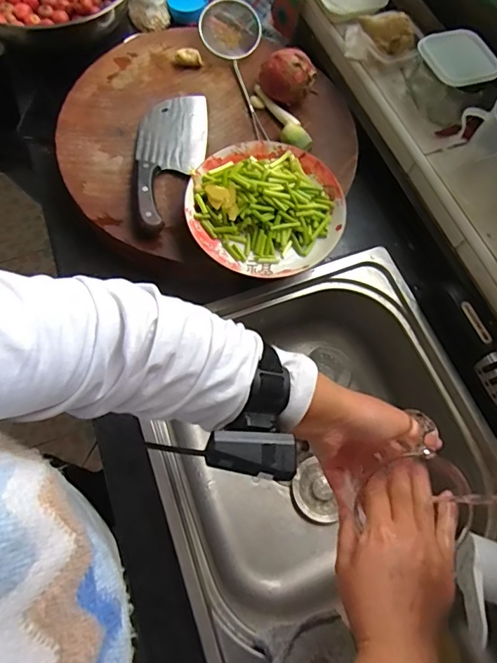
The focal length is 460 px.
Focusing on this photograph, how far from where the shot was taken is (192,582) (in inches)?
19.82

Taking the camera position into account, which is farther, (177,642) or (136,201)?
(136,201)

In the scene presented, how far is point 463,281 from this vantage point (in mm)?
585

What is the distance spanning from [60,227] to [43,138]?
0.465 ft

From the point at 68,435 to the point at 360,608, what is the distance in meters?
1.019

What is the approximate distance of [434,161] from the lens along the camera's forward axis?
23.07 inches

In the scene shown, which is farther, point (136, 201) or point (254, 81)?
point (254, 81)

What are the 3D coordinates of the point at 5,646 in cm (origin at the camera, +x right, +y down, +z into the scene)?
(-11.9, 15.0, 23.9)

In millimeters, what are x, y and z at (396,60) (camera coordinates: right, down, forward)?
(208, -385, 611)

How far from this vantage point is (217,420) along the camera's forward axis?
37.9 cm

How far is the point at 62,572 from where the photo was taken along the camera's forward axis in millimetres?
273

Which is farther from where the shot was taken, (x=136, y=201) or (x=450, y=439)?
(x=450, y=439)

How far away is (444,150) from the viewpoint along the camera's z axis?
1.899 feet

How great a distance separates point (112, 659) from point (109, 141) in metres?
0.573

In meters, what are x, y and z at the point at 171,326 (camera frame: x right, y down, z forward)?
(-0.058, -0.006, 0.340)

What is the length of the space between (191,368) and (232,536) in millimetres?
398

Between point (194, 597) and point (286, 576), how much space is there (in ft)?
0.595

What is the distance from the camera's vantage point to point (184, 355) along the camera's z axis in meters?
0.344

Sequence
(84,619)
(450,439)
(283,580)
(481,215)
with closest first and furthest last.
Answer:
(84,619) → (481,215) → (283,580) → (450,439)

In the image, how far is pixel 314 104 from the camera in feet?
2.078

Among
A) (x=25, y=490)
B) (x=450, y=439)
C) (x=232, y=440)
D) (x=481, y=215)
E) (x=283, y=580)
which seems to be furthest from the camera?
(x=450, y=439)

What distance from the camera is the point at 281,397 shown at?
381mm

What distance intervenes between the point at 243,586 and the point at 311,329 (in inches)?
13.87
